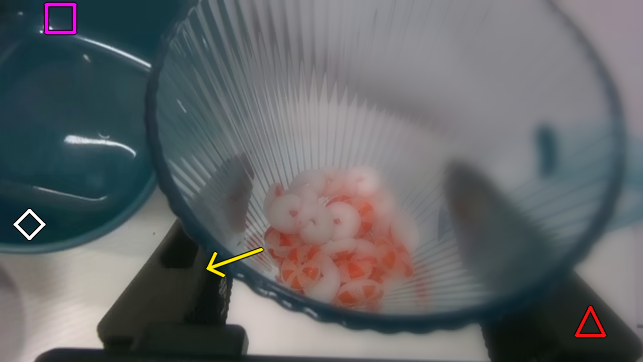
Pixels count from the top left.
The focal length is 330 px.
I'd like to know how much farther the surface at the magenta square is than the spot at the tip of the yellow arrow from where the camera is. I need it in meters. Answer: 0.185 m
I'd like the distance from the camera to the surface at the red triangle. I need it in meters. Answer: 0.068 m
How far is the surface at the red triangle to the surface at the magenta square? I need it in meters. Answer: 0.369 m
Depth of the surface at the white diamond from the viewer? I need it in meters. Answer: 0.206 m
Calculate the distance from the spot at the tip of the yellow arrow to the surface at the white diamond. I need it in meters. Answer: 0.205 m
